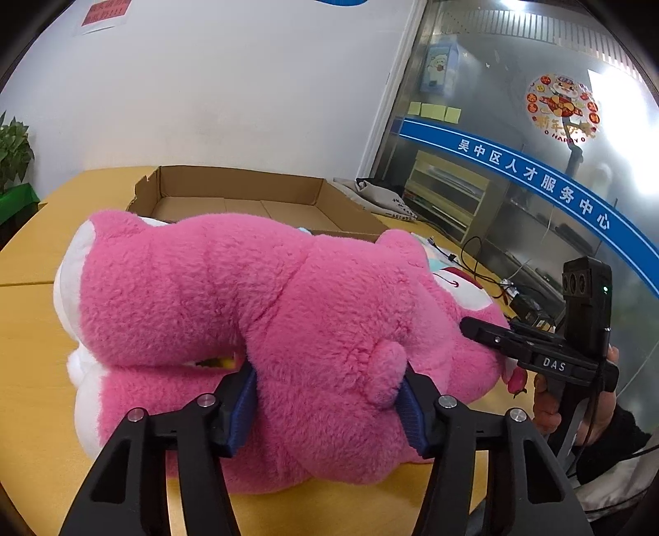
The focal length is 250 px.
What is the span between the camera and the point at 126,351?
78 mm

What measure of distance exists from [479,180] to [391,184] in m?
0.518

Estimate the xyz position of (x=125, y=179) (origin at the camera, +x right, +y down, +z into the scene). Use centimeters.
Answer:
(-67.2, -34.8, 60.6)

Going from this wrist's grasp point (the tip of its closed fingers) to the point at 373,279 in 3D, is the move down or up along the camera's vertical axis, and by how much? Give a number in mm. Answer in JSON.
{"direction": "up", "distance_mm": 36}

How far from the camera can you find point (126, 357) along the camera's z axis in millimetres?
79

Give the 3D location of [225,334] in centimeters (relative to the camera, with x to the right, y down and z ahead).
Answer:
(-4.1, 2.1, 9.7)

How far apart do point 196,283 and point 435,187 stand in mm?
1134

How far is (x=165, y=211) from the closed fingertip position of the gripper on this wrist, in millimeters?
497

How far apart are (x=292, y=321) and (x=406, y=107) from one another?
1.383 metres

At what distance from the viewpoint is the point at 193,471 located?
1.73 inches

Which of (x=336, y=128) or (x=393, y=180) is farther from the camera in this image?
(x=393, y=180)

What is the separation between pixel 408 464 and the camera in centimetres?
19.2

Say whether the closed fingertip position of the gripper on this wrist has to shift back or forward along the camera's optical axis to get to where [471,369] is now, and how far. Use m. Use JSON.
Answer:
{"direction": "forward", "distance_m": 0.028}

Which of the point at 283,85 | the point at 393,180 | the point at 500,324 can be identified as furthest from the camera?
the point at 393,180

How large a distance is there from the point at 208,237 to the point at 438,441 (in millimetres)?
111

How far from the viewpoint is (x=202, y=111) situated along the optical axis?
744 millimetres

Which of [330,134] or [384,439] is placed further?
[330,134]

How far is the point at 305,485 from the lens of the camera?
16.0cm

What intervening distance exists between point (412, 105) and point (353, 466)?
141.5 centimetres

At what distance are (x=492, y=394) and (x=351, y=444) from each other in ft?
1.089

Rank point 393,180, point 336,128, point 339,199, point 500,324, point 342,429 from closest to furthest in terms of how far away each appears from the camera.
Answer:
point 342,429 < point 500,324 < point 339,199 < point 336,128 < point 393,180

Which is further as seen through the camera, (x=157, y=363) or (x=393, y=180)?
(x=393, y=180)

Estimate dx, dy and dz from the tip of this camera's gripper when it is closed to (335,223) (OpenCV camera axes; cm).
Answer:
(2.7, -18.3, 49.0)

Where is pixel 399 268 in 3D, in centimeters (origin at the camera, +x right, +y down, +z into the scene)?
(3.2, -0.6, 10.4)

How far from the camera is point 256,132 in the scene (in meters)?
0.902

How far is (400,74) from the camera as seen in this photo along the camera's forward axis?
0.919 m

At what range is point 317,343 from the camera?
9.1 cm
